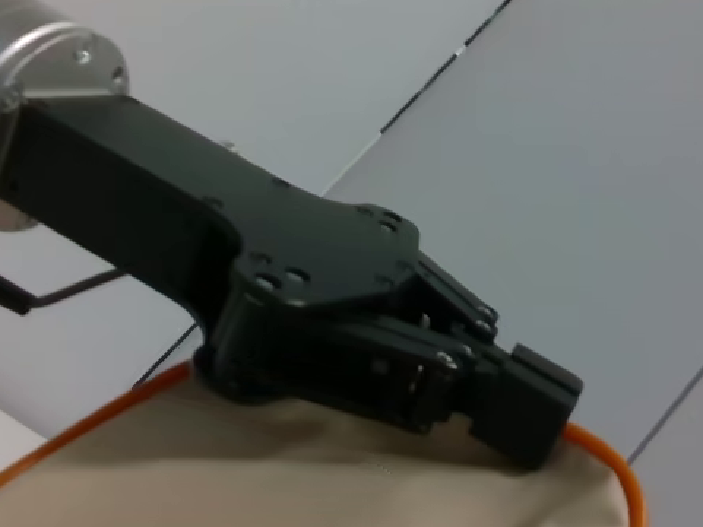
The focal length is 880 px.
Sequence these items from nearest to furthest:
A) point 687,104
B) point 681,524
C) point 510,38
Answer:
1. point 681,524
2. point 687,104
3. point 510,38

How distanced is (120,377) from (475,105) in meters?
0.397

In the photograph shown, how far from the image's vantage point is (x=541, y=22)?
0.774 meters

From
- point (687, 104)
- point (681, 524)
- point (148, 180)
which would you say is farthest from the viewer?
point (687, 104)

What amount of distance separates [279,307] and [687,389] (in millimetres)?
442

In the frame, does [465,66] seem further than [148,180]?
Yes

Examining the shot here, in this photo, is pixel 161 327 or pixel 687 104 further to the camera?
pixel 161 327

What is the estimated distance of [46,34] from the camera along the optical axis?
0.682 ft

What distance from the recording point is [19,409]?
0.778m

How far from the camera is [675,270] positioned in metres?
0.588

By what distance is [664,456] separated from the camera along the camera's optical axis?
53.6cm

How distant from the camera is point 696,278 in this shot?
578 millimetres

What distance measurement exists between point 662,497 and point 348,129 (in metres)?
0.436

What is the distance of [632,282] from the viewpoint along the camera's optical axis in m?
0.601

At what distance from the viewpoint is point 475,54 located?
0.802 metres

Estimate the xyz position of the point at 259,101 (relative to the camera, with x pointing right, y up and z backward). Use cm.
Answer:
(-8.0, 14.1, -76.9)

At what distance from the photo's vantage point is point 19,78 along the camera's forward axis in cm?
20.3

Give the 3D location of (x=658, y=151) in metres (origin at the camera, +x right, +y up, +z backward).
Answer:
(0.227, 0.083, -0.645)

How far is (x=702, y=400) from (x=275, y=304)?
440 millimetres

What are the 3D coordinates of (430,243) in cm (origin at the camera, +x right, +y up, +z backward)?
(6.5, 1.7, -72.2)

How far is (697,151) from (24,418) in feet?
1.943

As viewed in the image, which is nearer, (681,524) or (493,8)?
(681,524)

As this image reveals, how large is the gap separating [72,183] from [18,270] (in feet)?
1.858
